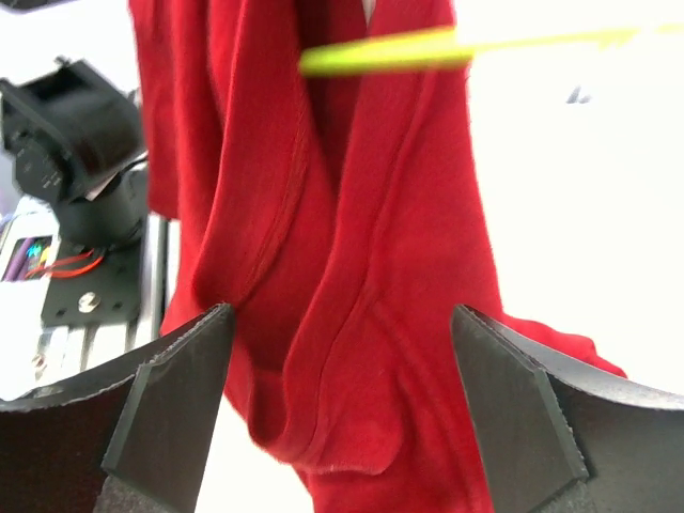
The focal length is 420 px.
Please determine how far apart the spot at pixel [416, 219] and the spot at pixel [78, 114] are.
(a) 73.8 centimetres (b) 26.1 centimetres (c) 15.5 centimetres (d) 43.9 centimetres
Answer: b
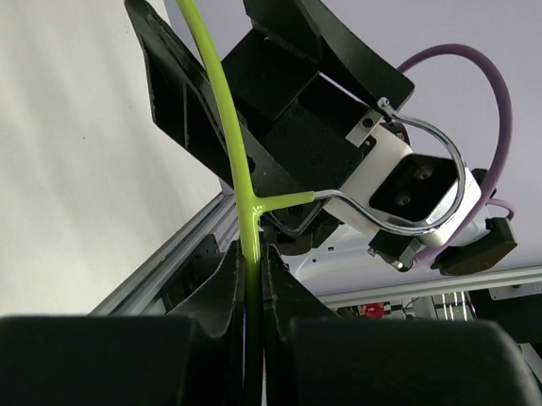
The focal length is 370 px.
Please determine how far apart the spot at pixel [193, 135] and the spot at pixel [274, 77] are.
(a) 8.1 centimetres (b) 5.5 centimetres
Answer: b
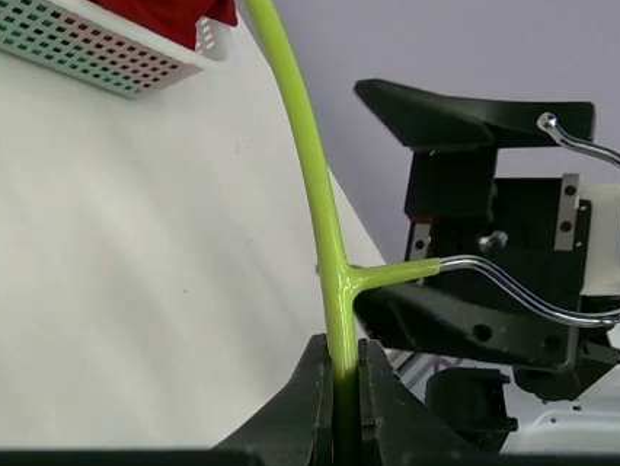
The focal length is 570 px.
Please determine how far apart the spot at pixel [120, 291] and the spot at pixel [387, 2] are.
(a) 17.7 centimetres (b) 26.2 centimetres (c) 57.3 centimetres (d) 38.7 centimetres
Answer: c
